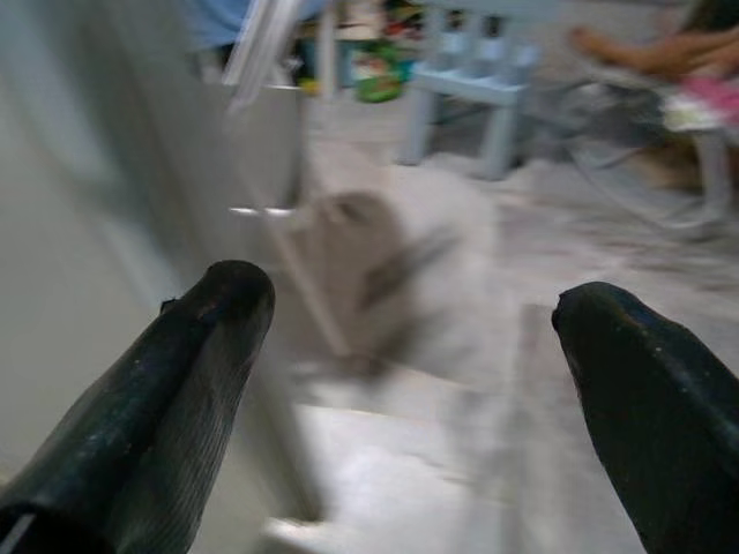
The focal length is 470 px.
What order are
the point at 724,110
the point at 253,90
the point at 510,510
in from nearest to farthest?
the point at 253,90
the point at 510,510
the point at 724,110

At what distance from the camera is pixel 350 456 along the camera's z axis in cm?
80.1

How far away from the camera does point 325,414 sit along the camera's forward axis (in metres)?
0.842

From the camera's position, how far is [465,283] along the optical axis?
1029 mm

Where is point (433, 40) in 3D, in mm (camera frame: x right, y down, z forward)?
(149, -530, 1053)

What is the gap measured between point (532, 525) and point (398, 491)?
21.8 centimetres

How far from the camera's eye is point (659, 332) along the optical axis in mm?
73

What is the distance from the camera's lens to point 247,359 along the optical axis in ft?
0.294

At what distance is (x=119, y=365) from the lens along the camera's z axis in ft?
0.220

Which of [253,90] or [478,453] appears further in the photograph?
[478,453]

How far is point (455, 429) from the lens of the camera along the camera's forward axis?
83.2cm

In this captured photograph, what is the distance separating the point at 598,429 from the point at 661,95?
126.6cm

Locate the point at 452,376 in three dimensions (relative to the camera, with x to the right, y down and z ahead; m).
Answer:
(0.160, 0.195, 0.890)

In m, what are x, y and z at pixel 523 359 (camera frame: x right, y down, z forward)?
(0.305, 0.167, 0.914)

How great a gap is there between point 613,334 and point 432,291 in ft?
3.080

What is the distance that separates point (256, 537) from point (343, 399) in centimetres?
25.9

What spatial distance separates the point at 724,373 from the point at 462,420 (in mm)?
825

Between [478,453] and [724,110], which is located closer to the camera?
[478,453]

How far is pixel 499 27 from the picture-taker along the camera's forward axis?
3.345 feet

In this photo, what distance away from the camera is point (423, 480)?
779mm

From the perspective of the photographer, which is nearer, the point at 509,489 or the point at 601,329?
the point at 601,329

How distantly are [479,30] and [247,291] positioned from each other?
3.545 feet

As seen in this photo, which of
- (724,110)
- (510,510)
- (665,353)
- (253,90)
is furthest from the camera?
(724,110)
